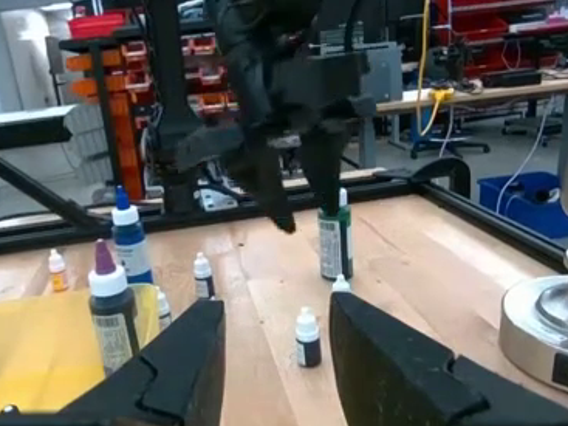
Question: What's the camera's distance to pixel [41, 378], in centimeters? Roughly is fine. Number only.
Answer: 39

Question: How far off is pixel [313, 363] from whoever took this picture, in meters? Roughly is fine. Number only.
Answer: 0.39

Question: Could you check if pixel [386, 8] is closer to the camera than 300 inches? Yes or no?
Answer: Yes.

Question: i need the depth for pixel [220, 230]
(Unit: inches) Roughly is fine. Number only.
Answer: 28

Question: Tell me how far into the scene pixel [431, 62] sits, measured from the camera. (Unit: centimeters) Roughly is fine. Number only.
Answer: 283

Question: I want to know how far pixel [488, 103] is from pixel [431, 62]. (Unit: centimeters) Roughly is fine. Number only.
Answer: 48

